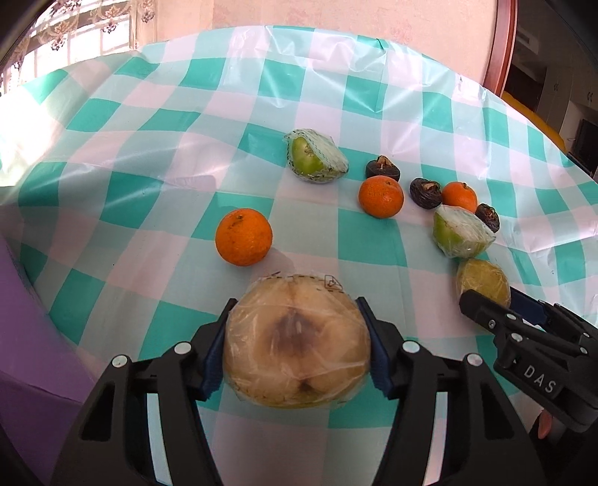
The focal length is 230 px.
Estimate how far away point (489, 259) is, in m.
0.18
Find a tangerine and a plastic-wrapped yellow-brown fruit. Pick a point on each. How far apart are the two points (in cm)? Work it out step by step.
Tangerine: at (243, 233), depth ≈ 13.4 cm
Plastic-wrapped yellow-brown fruit: at (480, 276), depth ≈ 13.2 cm
Offset in the image plane ≈ 17.2 cm
Depth offset = 13.4 − 13.2 = 0.2 cm
Straight-line distance = √(offset in the image plane² + depth offset²) = √(17.2² + 0.2²) = 17.2 cm
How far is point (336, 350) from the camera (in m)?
0.08
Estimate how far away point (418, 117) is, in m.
0.25
